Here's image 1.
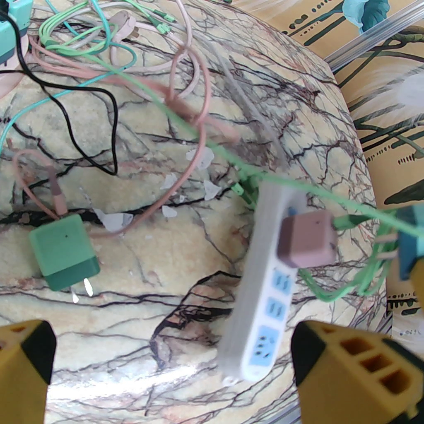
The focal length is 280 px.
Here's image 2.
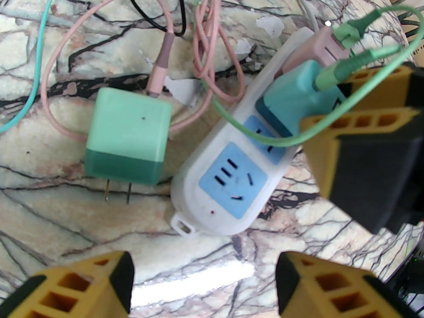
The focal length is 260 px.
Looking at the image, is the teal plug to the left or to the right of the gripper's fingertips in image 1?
left
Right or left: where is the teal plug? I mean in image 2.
right
